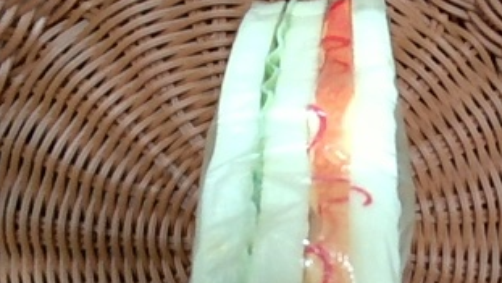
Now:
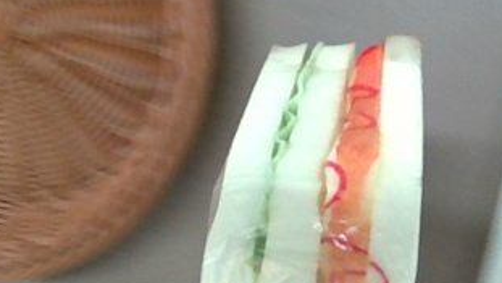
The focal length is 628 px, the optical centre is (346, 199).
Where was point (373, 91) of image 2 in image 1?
moved
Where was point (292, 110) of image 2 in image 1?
moved
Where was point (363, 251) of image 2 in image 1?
moved
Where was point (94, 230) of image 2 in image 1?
out of view
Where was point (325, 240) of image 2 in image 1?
moved
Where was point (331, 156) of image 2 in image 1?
moved
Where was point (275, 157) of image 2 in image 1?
moved
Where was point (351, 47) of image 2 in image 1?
moved
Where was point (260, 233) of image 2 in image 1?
moved
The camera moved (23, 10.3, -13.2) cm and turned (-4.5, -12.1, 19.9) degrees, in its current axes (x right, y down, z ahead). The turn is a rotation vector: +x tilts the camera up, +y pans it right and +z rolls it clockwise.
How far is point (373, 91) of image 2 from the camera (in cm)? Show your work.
In image 1: it moved, so can't triangulate
Depth by eye ≈ 17.5 cm
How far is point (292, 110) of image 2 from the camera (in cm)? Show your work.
In image 1: it moved, so can't triangulate
Depth by eye ≈ 17.2 cm
